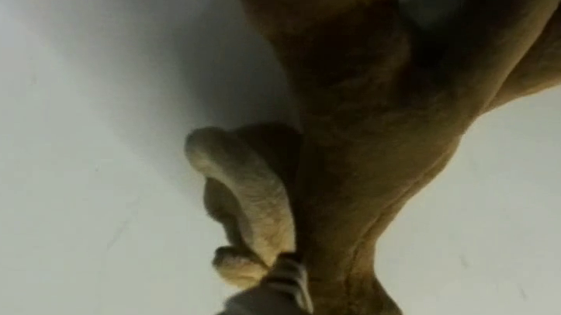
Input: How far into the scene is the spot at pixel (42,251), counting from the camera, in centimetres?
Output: 29.8 centimetres
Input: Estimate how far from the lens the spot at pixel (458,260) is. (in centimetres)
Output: 25.0 centimetres
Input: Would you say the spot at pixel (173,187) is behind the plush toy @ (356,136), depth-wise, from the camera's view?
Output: yes
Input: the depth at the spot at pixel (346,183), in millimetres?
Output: 193 millimetres
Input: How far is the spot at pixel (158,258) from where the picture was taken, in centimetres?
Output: 28.4 centimetres
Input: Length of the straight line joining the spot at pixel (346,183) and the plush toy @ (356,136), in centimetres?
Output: 1.7 centimetres
